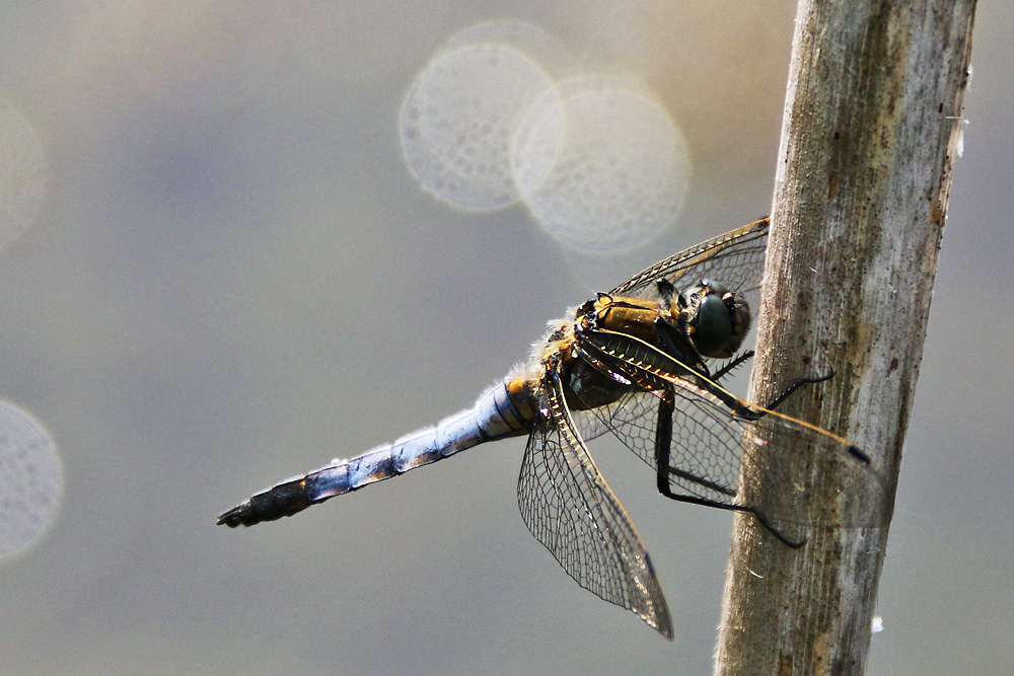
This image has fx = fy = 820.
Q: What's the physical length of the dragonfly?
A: 49 millimeters
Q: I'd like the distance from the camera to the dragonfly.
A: 64 millimeters
